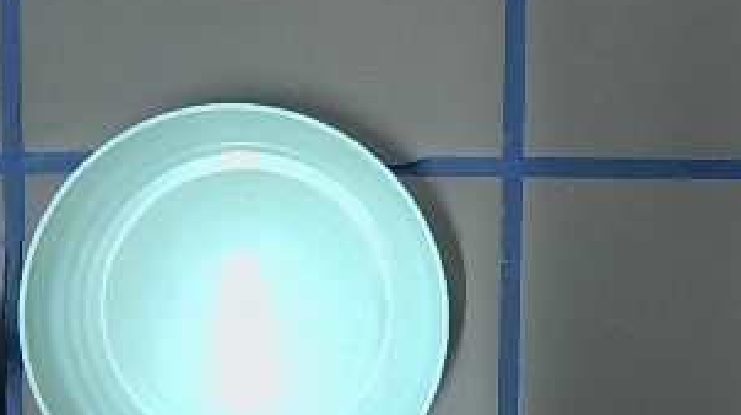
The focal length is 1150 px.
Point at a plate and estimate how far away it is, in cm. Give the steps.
Pixel: (236, 281)
Endpoints: (23, 284), (444, 340)
Span in the image = sqrt((444 - 23)**2 + (340 - 284)**2) = 425 px
Real span ~ 19.3 cm
Distance from the camera = focal length * real span / span in the image = 1150 * 19.3 / 425 = 52.2 cm
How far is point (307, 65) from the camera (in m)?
0.540
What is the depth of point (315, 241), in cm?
54.0
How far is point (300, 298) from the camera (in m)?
0.542
